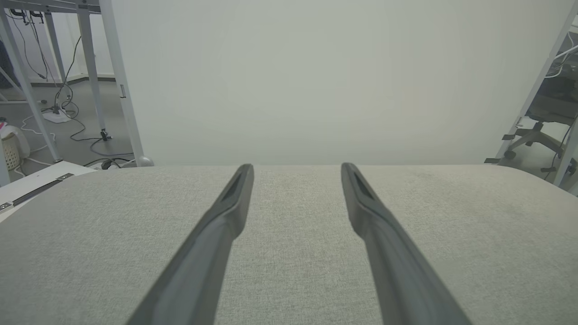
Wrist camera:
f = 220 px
Q1. How far away does the point at (61,150) sit from the point where this was shot? I need it in centimetres. Just the number.
A1. 111.8

Q2. In this picture, how far from the camera is the point at (265,144)? I need it in centimetres. Just the number.
A2. 57.7

Q3. Tell me which of the point at (152,188) and the point at (463,275) is more distant from the lens.
A3. point at (152,188)

Q4. How much distance separates the camera from the point at (320,76)? I need it in centimetres. Just the number.
A4. 51.6

Q5. What's the spatial distance between the point at (68,160) and the point at (47,162)? I need it in centimetres. Just the number.
A5. 8.2

Q6. What's the distance from my viewpoint to the point at (47,162)? I need it in centimetres. Just the number.
A6. 98.7

